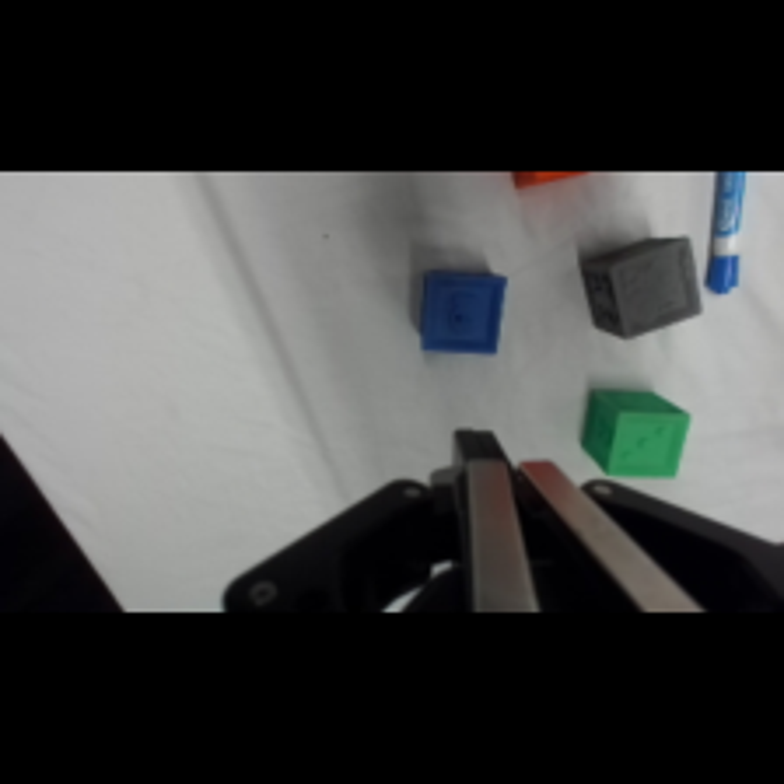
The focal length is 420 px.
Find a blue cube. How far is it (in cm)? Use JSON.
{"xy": [463, 309], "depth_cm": 30.3}
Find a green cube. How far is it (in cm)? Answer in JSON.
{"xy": [635, 432], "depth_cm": 33.0}
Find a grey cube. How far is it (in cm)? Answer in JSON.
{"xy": [642, 285], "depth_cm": 29.6}
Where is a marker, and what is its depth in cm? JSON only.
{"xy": [726, 232], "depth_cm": 31.9}
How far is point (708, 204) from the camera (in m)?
0.32
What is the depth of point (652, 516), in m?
0.10
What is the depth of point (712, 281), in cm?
33.5
